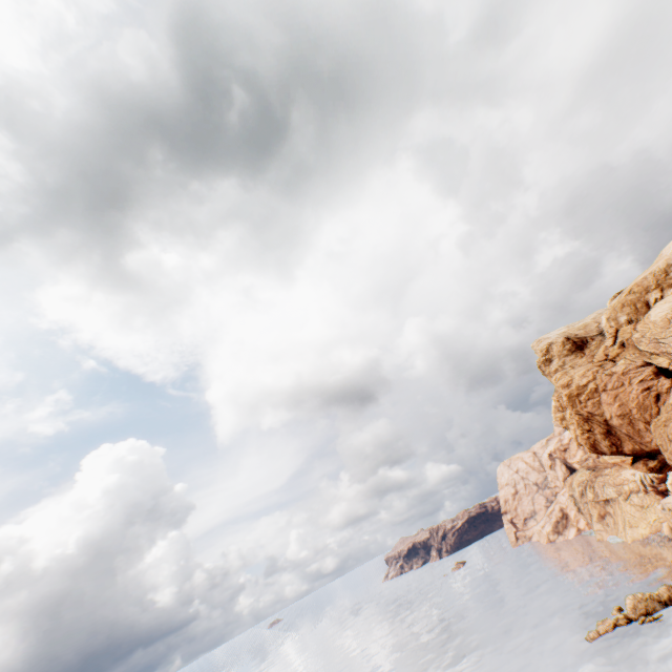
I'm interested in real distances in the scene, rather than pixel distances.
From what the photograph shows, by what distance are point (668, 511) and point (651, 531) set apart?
11294 mm

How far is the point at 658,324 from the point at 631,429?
14735mm

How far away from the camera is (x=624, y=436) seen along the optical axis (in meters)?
47.1

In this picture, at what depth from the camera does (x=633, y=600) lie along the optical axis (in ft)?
177

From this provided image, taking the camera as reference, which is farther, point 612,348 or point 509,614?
point 509,614

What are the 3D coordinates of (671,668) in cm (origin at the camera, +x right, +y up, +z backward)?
(4078, -4040, -4084)

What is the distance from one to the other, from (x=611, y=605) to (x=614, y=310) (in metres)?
52.8

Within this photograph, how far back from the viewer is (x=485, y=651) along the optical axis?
67.4 meters

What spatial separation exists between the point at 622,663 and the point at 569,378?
38816 millimetres

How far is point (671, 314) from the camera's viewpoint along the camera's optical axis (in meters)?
44.9

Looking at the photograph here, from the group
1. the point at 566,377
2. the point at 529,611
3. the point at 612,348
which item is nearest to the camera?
the point at 612,348

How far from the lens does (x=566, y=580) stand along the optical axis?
7931 cm

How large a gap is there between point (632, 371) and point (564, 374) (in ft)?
42.3

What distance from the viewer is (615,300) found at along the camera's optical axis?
54.6 metres

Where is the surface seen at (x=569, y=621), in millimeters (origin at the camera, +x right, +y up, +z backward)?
(43218, -52736, -62156)

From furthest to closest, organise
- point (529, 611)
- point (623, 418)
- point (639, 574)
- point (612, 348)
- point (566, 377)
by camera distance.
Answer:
point (529, 611), point (639, 574), point (566, 377), point (612, 348), point (623, 418)

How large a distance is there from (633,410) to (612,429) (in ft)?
18.4

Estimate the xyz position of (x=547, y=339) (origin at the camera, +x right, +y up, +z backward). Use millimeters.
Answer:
(42110, -731, -66875)

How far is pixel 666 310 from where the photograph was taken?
151 feet

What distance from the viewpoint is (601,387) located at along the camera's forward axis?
48.5m

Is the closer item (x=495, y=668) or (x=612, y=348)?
(x=612, y=348)

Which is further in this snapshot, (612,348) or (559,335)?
(559,335)

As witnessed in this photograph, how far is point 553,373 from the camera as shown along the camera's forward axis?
62.3m
